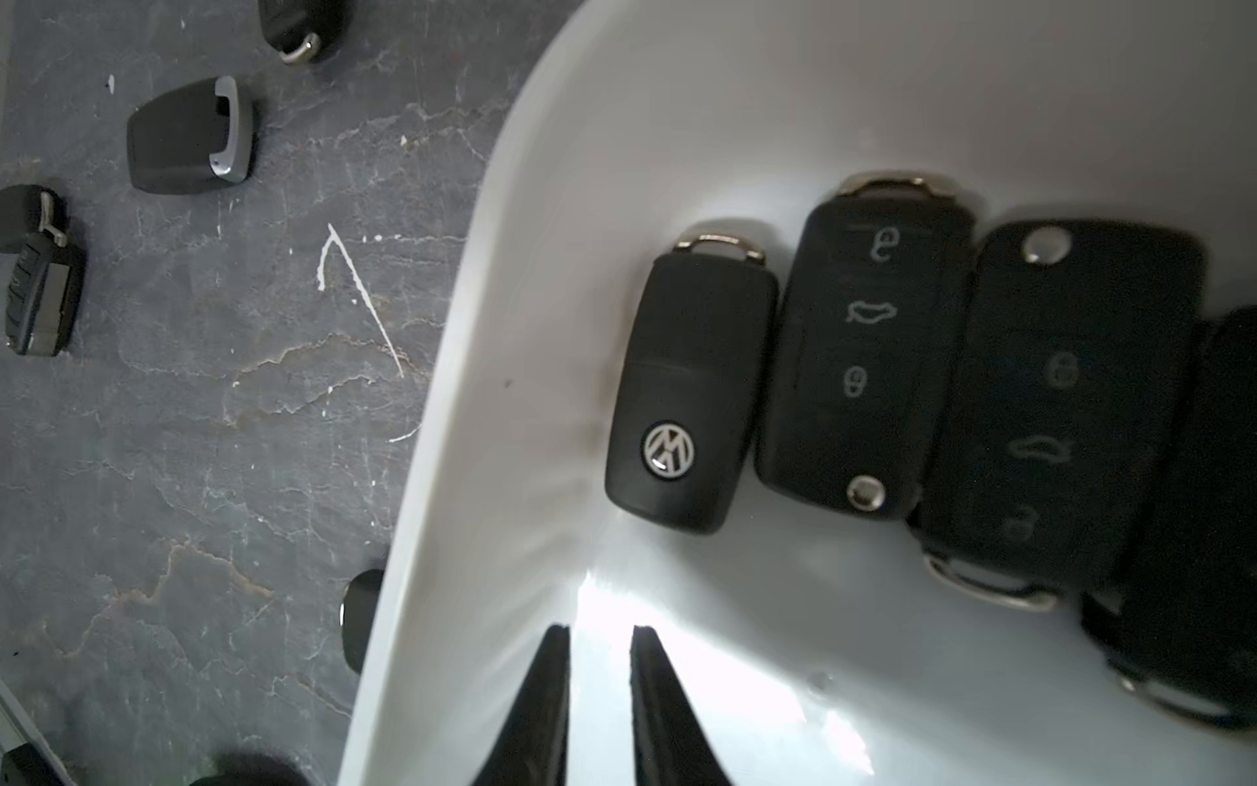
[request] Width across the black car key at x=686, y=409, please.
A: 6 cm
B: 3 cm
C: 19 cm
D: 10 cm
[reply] B
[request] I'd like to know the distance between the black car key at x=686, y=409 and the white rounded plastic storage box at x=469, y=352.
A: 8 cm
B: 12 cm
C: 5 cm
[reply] C
